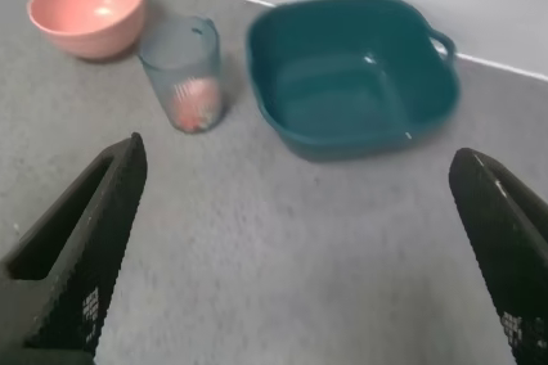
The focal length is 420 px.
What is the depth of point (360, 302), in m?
0.39
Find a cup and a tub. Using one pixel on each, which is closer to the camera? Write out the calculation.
Cup: at (180, 70), depth ≈ 41.2 cm
Tub: at (350, 76), depth ≈ 53.8 cm
Compare the depths: 41.2 < 53.8
Answer: cup
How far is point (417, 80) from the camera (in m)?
0.48
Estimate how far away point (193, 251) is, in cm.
42.4
